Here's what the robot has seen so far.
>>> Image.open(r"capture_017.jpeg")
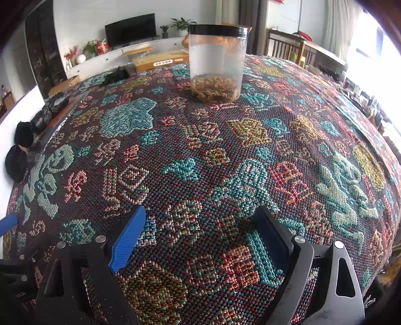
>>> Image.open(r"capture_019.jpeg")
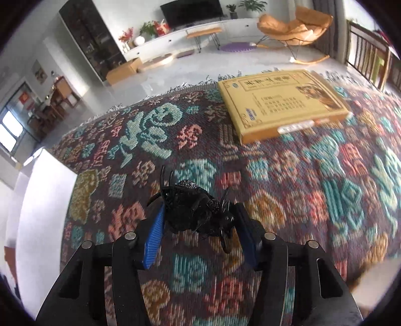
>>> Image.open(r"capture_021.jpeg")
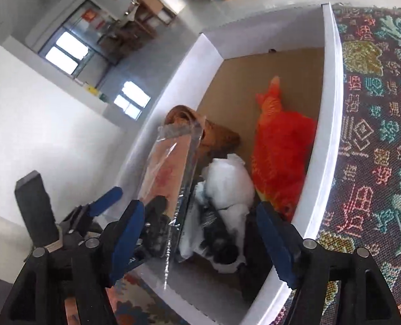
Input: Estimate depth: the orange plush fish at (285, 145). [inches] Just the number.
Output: 7.5
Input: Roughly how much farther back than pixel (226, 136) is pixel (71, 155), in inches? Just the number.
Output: 55.5
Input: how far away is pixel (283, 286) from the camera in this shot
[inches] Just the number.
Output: 4.1
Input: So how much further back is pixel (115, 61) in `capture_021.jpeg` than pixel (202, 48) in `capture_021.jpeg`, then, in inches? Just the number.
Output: 139.3
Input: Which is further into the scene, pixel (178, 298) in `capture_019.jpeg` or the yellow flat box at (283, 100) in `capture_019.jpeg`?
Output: yellow flat box at (283, 100) in `capture_019.jpeg`
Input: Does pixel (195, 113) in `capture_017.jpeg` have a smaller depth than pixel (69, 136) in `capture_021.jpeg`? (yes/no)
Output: yes
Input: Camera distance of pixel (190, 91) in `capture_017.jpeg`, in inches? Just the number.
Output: 9.6
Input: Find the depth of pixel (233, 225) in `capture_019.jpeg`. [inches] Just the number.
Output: 4.2
